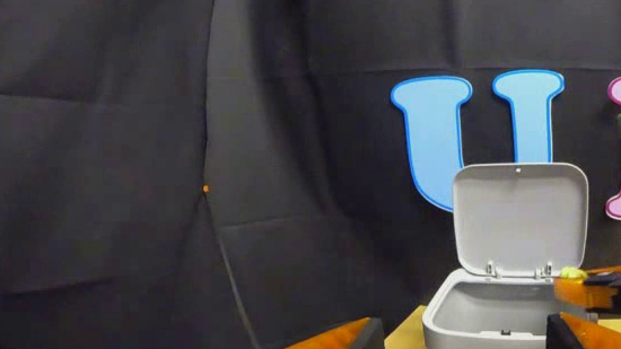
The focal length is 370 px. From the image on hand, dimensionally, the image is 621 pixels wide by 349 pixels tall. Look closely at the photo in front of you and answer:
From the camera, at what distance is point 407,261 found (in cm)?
82.1

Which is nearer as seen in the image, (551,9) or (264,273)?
(551,9)

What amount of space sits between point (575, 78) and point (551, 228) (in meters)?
0.317

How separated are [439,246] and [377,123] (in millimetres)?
337

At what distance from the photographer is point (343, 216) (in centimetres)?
88.5

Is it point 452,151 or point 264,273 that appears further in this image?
point 264,273

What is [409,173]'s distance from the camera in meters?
0.735

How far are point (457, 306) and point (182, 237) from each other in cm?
64.8

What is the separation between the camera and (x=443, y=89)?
638 mm

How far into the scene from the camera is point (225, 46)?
89.2 cm

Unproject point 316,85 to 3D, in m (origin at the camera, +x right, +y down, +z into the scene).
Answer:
(0.006, -0.231, 0.823)

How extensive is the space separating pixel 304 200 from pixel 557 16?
736mm

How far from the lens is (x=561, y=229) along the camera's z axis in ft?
1.363

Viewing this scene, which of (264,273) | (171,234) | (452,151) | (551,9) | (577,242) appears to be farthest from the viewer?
(264,273)

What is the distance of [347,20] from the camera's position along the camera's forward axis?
2.419ft

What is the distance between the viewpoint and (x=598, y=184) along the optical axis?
0.501 meters

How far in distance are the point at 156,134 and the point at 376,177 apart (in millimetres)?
536

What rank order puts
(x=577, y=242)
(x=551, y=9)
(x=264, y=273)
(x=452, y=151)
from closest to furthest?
(x=577, y=242), (x=551, y=9), (x=452, y=151), (x=264, y=273)

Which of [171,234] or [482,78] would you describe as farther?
[171,234]

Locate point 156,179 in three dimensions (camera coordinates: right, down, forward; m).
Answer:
(-0.375, 0.019, 0.807)

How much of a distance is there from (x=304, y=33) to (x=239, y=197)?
0.476m

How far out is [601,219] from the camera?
1.686 feet

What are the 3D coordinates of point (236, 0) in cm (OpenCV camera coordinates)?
(-24.6, -50.5, 87.5)
